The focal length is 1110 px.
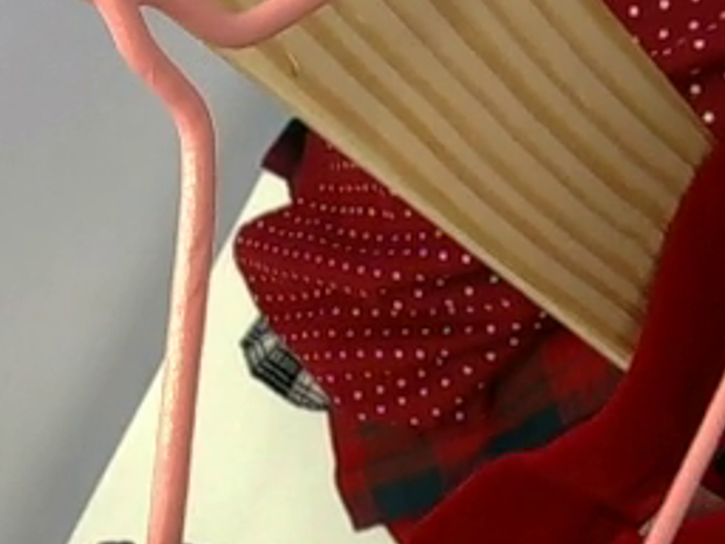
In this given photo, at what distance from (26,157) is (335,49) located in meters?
0.680

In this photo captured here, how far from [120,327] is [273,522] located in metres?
0.254

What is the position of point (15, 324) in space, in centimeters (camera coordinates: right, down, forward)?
(-26.7, 3.9, 83.2)

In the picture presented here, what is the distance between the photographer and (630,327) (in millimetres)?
258

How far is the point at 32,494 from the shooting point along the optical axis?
87.0 centimetres

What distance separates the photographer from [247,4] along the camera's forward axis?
16.6 centimetres

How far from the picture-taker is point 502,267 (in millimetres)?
228

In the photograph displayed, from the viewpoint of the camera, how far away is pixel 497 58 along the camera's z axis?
0.200 metres

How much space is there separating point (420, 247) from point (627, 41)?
31.3cm

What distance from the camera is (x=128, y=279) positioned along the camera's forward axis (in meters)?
0.896

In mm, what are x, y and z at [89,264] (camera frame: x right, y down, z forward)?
(-216, -7, 868)

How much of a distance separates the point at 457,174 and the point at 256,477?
579 mm

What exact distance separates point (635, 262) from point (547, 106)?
0.173ft

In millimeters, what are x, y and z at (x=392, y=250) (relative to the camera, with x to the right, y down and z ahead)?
(13, -9, 547)

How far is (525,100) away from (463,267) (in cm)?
30.7

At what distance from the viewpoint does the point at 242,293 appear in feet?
2.799

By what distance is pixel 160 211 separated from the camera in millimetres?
907

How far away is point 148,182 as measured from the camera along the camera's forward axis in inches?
35.13
